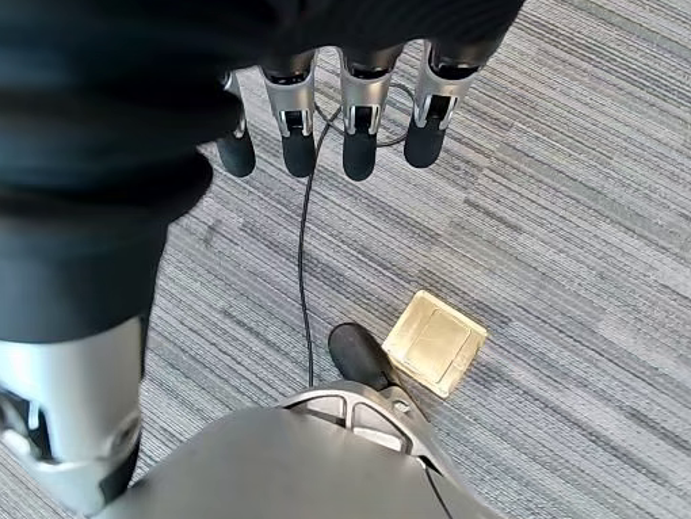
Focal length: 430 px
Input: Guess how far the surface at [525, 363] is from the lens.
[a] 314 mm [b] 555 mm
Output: [b] 555 mm
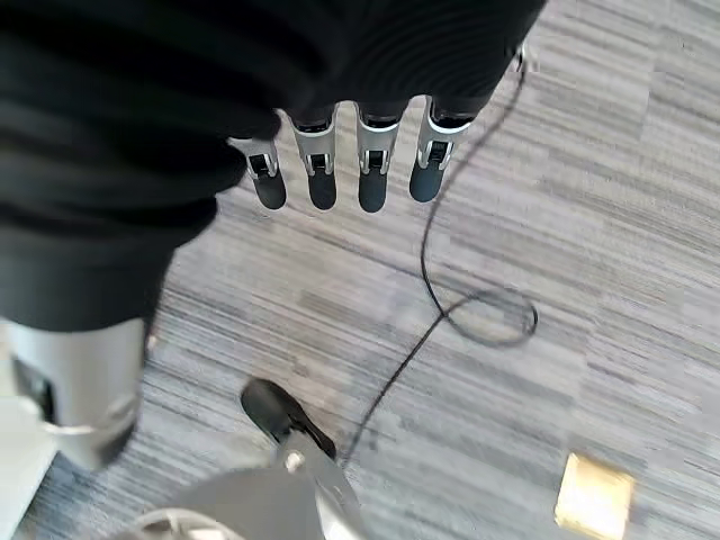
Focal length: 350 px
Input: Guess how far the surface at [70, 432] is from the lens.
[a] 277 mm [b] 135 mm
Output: [b] 135 mm
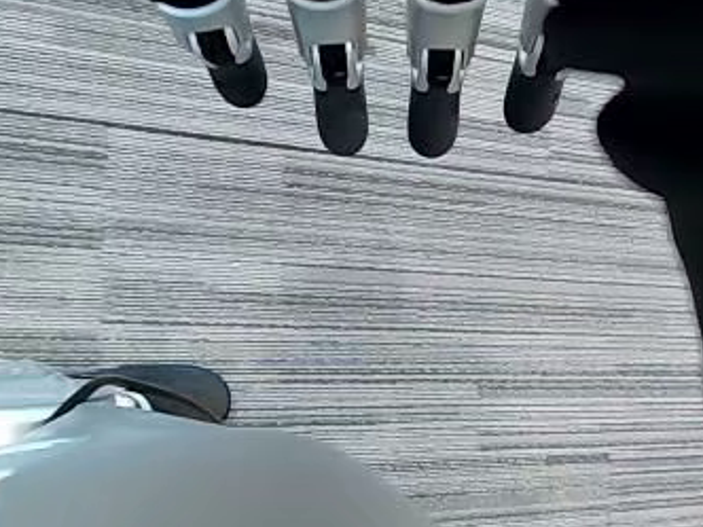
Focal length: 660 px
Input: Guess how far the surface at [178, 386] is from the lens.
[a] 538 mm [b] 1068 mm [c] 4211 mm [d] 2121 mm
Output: [a] 538 mm
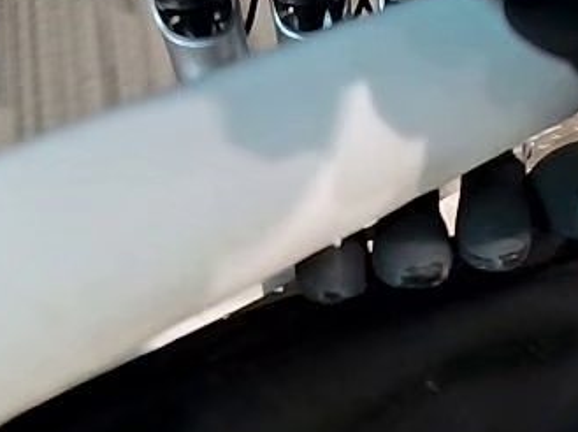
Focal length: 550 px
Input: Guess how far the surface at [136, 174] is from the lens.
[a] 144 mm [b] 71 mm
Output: [b] 71 mm
